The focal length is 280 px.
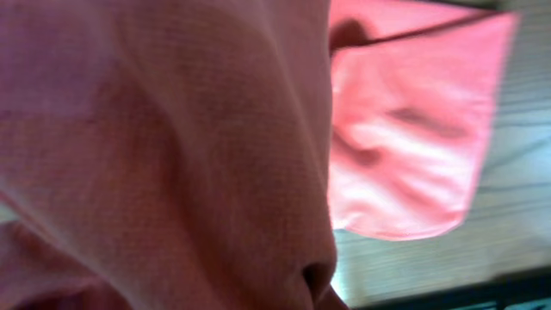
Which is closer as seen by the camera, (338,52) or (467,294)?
(338,52)

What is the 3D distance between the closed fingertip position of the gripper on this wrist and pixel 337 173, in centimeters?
15.0

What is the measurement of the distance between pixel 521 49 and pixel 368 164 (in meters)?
0.133

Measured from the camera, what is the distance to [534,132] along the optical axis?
0.762 feet

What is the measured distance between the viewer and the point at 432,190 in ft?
0.820

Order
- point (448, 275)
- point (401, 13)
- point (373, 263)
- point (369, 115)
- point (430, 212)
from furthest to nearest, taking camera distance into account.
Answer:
point (448, 275) > point (373, 263) > point (430, 212) > point (369, 115) > point (401, 13)

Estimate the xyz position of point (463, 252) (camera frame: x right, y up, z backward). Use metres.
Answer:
(0.200, -0.104, -0.297)

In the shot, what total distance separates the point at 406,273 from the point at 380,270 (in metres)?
0.033

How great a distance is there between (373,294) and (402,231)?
0.098 metres

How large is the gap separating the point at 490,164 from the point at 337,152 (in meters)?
0.139

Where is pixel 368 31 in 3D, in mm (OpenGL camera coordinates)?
(59, 81, -181)

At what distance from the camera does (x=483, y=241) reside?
11.52 inches

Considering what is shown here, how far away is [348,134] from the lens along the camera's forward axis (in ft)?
0.734

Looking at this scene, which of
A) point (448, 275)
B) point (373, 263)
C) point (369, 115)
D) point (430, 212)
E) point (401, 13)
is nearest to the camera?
point (401, 13)

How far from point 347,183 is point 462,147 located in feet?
0.324

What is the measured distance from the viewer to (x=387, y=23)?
0.177 meters

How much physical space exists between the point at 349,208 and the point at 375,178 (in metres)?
0.035

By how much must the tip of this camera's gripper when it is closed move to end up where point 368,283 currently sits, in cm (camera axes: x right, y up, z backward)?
(10.1, -10.7, -20.9)

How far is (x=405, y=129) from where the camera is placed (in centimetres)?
22.2

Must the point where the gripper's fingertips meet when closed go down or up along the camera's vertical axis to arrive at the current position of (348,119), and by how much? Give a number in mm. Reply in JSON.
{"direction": "up", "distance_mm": 62}

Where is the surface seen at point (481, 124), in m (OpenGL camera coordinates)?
(0.162, 0.025, -0.220)

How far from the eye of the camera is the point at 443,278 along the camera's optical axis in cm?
31.5

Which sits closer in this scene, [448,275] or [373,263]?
[373,263]

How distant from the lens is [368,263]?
0.946 ft

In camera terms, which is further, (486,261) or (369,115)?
(486,261)

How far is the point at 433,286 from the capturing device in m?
0.320
